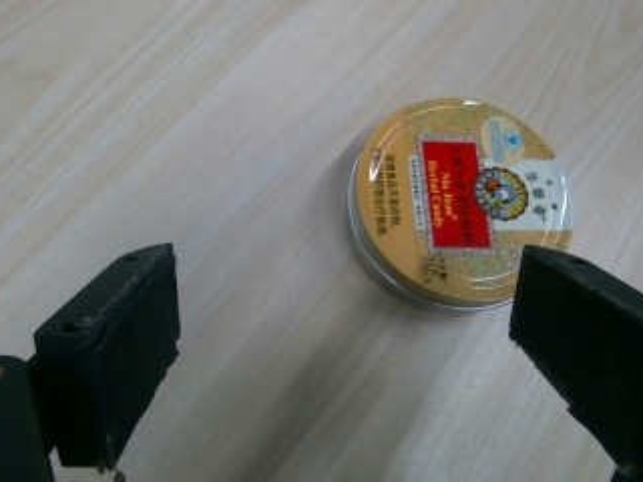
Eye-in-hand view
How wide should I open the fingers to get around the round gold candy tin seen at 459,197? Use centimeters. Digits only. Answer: 7.0
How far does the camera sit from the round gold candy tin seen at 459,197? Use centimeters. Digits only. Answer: 13.6
